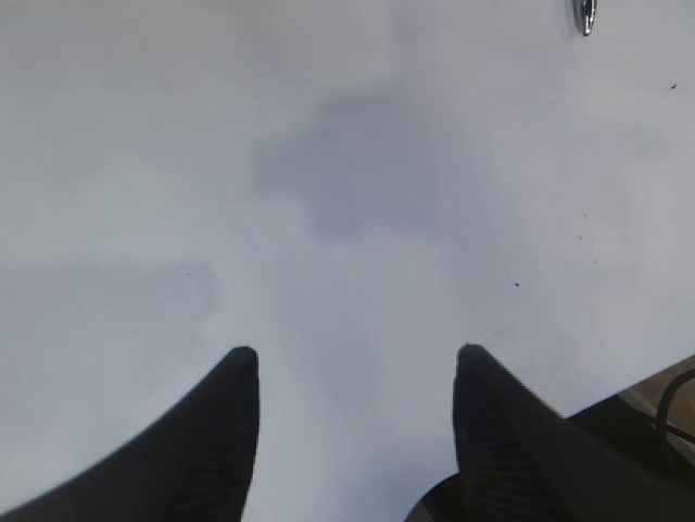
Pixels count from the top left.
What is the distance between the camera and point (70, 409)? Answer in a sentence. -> Point (70, 409) sits about 236mm away.
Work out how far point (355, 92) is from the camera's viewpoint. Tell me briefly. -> 257mm, roughly.
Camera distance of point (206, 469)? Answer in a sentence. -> It's 82mm away.
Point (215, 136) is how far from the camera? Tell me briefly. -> Around 248mm.
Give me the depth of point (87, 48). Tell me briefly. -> 243mm or so.
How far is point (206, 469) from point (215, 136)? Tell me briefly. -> Just about 190mm.
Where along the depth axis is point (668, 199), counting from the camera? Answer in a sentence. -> It's roughly 274mm from the lens.
